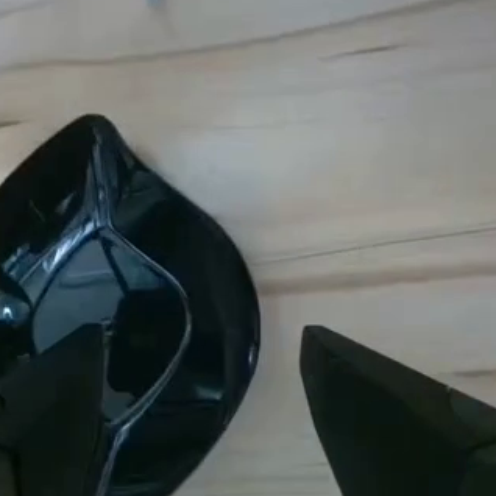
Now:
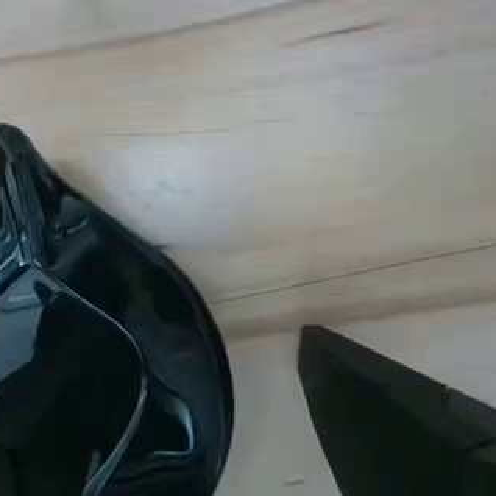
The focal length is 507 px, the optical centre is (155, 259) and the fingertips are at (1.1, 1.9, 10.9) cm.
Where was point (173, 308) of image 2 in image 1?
[218, 268]
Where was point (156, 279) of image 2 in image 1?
[205, 244]
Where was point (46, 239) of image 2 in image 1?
[117, 204]
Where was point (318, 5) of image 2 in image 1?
[353, 28]
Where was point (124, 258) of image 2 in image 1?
[180, 225]
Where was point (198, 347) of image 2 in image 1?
[236, 301]
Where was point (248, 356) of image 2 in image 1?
[276, 309]
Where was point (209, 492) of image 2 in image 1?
[226, 422]
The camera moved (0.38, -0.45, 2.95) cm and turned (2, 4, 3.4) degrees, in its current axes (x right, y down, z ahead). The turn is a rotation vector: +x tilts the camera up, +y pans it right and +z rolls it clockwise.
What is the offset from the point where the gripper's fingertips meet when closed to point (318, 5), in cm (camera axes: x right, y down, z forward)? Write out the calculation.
Same point in image 1: (353, 28)
Lens distortion: small
With the camera's turn undone = (353, 28) rotated by (-2, -4, -3.4) degrees = (298, 44)
Disparity in y = 44 − 5 = 39 px
Pixels from centre = 44 − 259 = -215 px
Depth = (focal length × move down − pixels from centre × move ahead) ÷ disparity = (507 × (-0.45) − (-215) × 2.95) ÷ 39 = (-228.15 − (-634.25)) ÷ 39 = 406.1 ÷ 39 = 10.4 cm
Right of the camera = (x − centre x) × depth ÷ focal length = (318 − 155) × 10.4 ÷ 507 = 3.3 cm
Down from the camera = (y − centre y) × depth ÷ focal length = (5 − 259) × 10.4 ÷ 507 = -5.2 cm
From the fingertips = (right, down, depth) − fingertips = (3.3, -5.2, 10.4) − (1.1, 1.9, 10.9) = (2.2, -7.1, -0.5) cm
Is that point where the fingertips would close? no
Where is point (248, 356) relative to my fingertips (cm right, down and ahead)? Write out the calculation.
Same point in image 1: (276, 309)
Lens distortion: small
With the camera's turn undone = (276, 309) rotated by (-2, -4, -3.4) degrees = (243, 320)
Disparity in y = 320 − 356 = -36 px
Pixels from centre = 320 − 259 = 61 px
Depth = (focal length × move down − pixels from centre × move ahead) ÷ disparity = (507 × (-0.45) − 61 × 2.95) ÷ (-36) = (-228.15 − 179.95) ÷ (-36) = -408.1 ÷ (-36) = 11.3 cm
Right of the camera = (x − centre x) × depth ÷ focal length = (248 − 155) × 11.3 ÷ 507 = 2.1 cm
Down from the camera = (y − centre y) × depth ÷ focal length = (356 − 259) × 11.3 ÷ 507 = 2.2 cm
From the fingertips = (right, down, depth) − fingertips = (2.1, 2.2, 11.3) − (1.1, 1.9, 10.9) = (1.0, 0.3, 0.4) cm
Is that point where the fingertips would close? yes
